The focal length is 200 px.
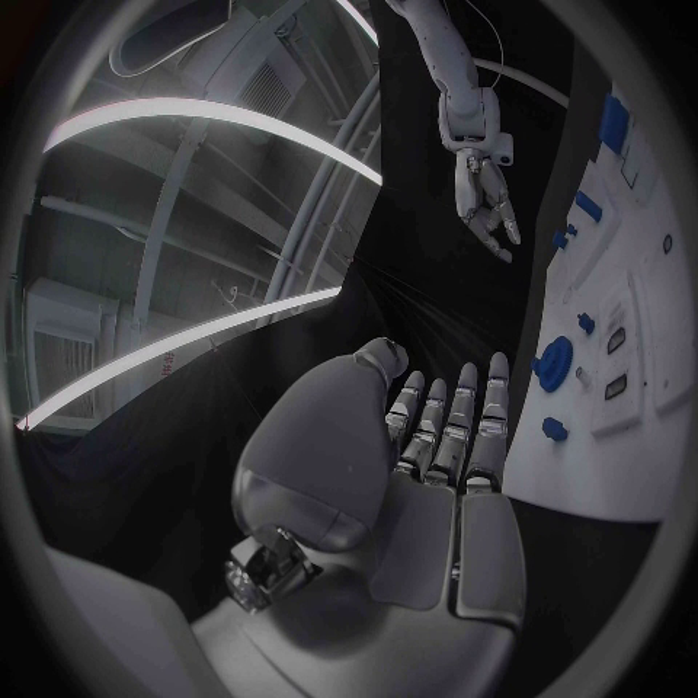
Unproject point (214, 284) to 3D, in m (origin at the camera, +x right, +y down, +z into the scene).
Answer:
(-1.708, -0.648, 2.069)

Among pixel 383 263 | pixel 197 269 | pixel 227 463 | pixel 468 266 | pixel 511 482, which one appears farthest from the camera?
pixel 197 269

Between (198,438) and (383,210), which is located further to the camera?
(383,210)

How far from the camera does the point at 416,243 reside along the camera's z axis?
1.33 meters

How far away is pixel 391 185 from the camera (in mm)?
1416

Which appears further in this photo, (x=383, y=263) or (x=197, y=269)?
(x=197, y=269)

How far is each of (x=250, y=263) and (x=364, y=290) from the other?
1.64 meters

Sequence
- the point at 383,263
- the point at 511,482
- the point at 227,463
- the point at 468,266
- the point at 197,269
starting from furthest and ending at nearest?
the point at 197,269
the point at 383,263
the point at 468,266
the point at 227,463
the point at 511,482

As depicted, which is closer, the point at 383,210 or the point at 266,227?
the point at 383,210

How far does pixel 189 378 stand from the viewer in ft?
2.31

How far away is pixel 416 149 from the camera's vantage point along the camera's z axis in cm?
107.5

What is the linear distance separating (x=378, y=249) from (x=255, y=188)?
5.247ft

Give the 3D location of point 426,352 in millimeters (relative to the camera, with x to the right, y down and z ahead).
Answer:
(421, 13, 1099)

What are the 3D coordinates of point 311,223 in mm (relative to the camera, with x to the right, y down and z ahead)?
(-525, -1296, 2333)

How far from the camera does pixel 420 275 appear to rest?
50.94 inches

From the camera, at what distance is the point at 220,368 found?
78.5 cm

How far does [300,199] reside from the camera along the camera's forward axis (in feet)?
7.70

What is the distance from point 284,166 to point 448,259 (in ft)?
7.00

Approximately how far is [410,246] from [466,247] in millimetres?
397

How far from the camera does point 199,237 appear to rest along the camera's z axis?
1630 millimetres

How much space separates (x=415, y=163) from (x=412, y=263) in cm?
61.5

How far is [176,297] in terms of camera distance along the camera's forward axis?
1.78m

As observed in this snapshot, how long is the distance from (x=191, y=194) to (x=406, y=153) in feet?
6.27
